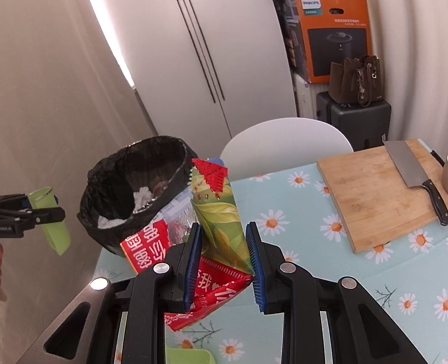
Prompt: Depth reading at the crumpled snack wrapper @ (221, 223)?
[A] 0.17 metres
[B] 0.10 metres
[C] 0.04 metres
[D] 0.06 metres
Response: [B]

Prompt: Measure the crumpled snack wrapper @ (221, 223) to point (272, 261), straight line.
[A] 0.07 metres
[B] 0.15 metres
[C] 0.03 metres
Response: [C]

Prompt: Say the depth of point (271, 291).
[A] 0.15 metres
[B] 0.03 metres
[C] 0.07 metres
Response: [C]

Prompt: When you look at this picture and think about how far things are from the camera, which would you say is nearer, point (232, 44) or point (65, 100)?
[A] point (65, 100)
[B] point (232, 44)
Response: [A]

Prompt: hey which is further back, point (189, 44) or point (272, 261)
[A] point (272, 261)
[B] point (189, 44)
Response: [B]

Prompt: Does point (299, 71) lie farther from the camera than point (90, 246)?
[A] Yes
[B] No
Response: [A]

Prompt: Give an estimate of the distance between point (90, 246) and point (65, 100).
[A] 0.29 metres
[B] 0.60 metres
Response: [B]

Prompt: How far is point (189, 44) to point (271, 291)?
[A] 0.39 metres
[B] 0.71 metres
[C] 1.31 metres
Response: [C]

